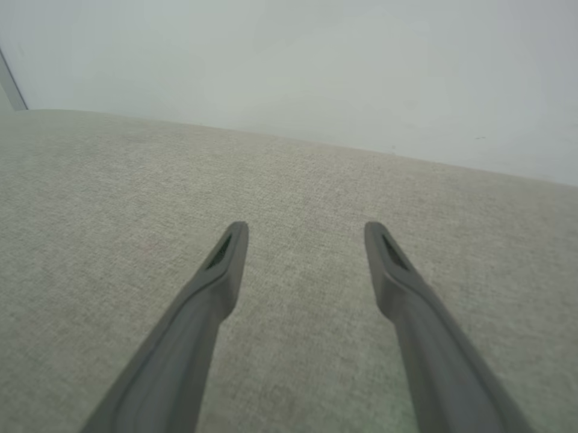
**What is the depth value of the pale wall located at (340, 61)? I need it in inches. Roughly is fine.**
16 inches or so.

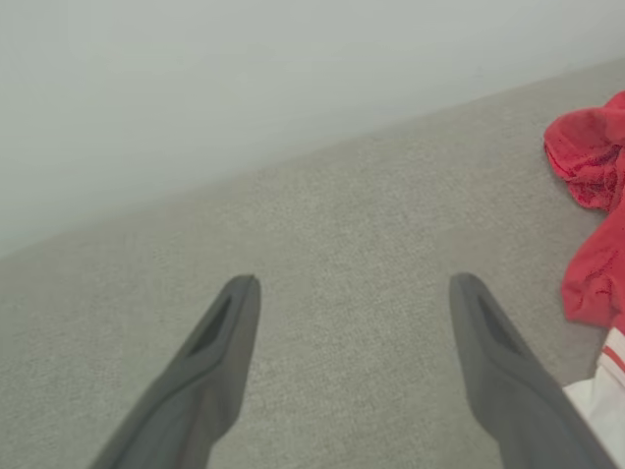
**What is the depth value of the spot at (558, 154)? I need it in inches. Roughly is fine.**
13 inches or so.

